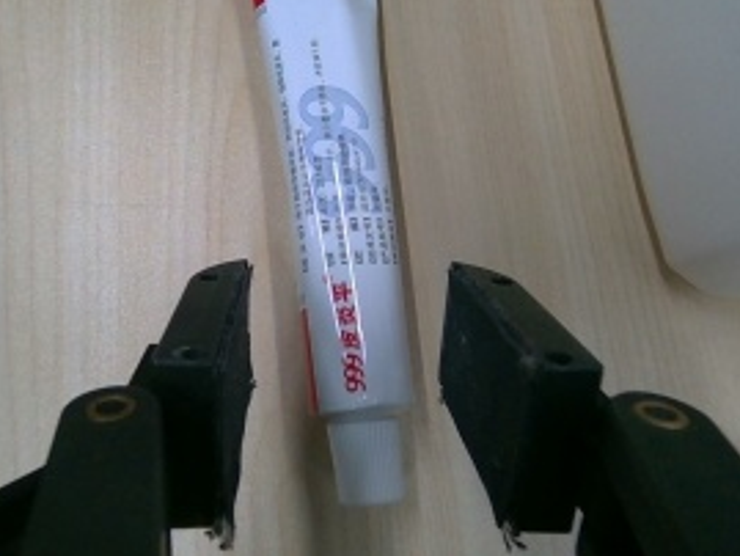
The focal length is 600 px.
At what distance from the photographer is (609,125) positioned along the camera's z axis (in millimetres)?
159

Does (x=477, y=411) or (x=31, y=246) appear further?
(x=31, y=246)

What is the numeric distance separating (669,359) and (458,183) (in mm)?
63

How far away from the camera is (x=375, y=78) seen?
14.3 centimetres

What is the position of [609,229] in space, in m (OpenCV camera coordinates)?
(0.057, -0.012, 0.153)

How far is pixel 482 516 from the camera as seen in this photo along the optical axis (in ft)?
0.45

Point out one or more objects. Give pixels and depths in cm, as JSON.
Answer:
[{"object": "white tube", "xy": [331, 194], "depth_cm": 12.8}]

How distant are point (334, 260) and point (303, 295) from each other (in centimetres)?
1.0

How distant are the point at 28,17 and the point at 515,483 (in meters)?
0.16

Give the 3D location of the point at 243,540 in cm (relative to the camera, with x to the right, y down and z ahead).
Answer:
(-2.8, 5.8, 13.0)

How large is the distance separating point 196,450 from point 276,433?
68mm

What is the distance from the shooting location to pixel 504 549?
0.447 ft

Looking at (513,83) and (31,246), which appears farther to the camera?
(513,83)

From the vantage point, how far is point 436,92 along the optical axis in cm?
15.6

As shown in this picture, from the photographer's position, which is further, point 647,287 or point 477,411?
point 647,287

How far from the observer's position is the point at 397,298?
5.03 inches

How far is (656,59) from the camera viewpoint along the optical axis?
0.14 metres

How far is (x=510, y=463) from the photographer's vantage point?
7.5 centimetres
